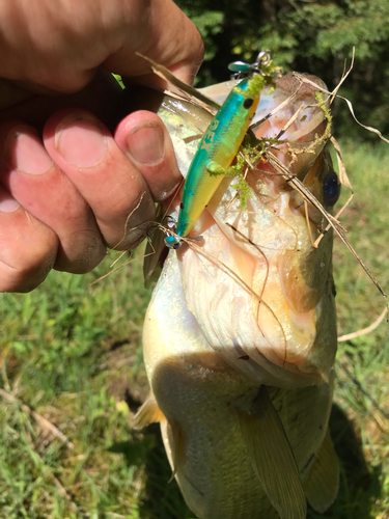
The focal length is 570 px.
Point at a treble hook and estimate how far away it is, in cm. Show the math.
Location: (254, 65)
Endpoints: (228, 67), (278, 67)
Size in pixels = 278 − 228 = 50 px
Real size ≈ 1.5 cm
Depth = focal length × real size / size in pixels = 570 × 1.5 / 50 = 17.1 cm
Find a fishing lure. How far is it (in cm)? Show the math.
Location: (219, 145)
Endpoints: (171, 247), (265, 52)
Size in pixels = √((265 − 171)² + (247 − 52)²) = 216 px
Real size ≈ 7.0 cm
Depth = focal length × real size / size in pixels = 570 × 7.0 / 216 = 18.5 cm
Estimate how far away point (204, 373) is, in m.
0.239
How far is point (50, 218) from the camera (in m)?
0.215
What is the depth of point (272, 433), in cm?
24.5
